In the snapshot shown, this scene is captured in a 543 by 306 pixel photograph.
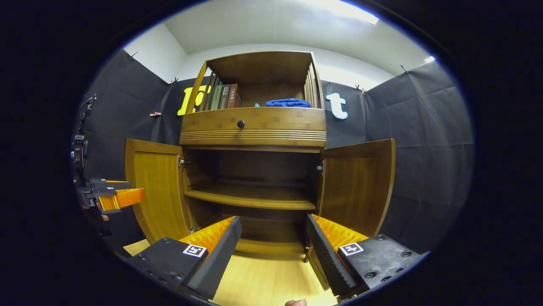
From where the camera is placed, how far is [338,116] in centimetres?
97.8

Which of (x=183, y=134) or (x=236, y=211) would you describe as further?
(x=236, y=211)

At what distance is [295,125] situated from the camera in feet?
1.336

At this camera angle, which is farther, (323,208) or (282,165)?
(282,165)

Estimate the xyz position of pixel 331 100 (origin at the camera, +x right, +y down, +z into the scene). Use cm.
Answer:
(50.0, -53.4, 97.8)

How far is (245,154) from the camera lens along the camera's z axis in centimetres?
79.1

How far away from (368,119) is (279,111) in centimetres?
113.6

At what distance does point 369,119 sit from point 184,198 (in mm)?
1542

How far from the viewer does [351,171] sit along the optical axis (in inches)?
9.58

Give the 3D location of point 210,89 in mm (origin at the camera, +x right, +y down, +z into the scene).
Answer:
(-369, -452, 658)

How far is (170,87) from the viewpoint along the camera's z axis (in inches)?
37.39

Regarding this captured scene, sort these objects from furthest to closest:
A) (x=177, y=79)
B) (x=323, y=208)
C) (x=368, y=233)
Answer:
(x=177, y=79), (x=323, y=208), (x=368, y=233)

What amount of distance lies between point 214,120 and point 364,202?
49.5 cm

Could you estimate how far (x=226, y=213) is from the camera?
2.436 ft

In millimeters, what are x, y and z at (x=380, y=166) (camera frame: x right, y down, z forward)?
(164, 18, 158)

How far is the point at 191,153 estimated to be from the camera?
0.516 m

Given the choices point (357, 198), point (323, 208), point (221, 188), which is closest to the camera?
point (357, 198)

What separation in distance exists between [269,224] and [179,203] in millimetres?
515

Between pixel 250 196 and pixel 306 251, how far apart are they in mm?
353

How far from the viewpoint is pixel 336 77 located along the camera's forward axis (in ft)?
3.431

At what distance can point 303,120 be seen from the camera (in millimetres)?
406

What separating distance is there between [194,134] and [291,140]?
1.145 feet

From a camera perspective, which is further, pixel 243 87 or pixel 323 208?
pixel 243 87
